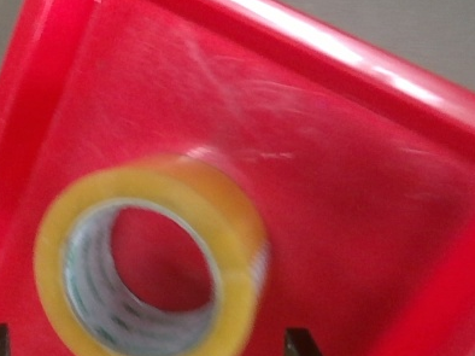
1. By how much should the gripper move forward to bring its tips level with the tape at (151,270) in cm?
10.6
